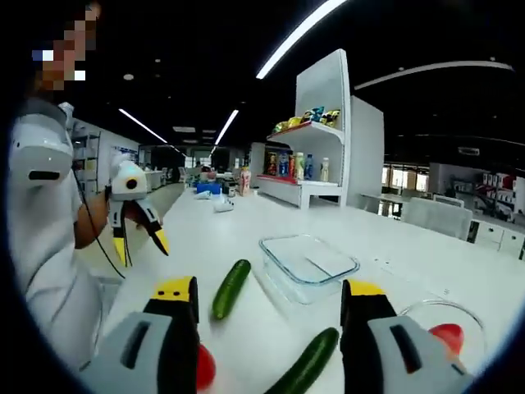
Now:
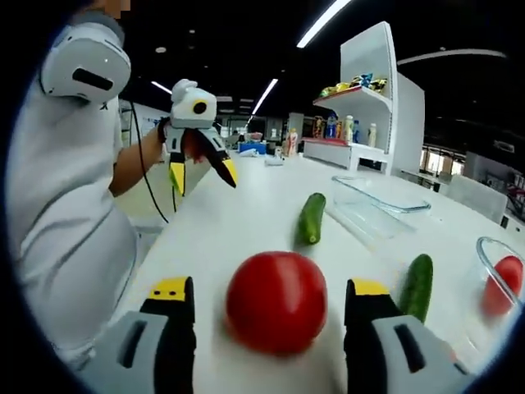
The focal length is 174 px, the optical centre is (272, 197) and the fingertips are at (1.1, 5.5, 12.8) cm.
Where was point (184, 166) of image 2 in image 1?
[124, 239]
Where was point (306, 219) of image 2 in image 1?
[217, 295]
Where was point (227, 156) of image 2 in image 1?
[160, 226]
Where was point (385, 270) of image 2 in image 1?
[290, 342]
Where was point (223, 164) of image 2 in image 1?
[156, 235]
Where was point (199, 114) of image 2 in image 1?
[132, 189]
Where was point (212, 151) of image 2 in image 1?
[147, 221]
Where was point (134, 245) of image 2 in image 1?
[99, 299]
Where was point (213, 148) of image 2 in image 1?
[148, 219]
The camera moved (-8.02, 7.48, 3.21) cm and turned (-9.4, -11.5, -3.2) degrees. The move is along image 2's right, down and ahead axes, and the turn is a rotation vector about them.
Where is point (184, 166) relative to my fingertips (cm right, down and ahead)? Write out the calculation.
Match in image 1: (124, 239)
Lens distortion: too large to triangulate
Depth by eye ≈ 22.4 cm
Right of the camera ≈ -12.7 cm
Down from the camera ≈ -4.4 cm
From the fingertips = (right, down, depth) - fingertips = (-12.7, -4.4, 22.4) - (1.1, 5.5, 12.8) = (-13.8, -9.9, 9.6) cm
Between the fingers? no
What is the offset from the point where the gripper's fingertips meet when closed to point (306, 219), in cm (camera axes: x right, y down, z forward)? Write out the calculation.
Match in image 1: (217, 295)
Lens distortion: too large to triangulate
Depth by eye ≈ 21.0 cm
Right of the camera ≈ 4.2 cm
Down from the camera ≈ 2.8 cm
From the fingertips = (right, down, depth) - fingertips = (4.2, 2.8, 21.0) - (1.1, 5.5, 12.8) = (3.1, -2.7, 8.2) cm
Between the fingers? no
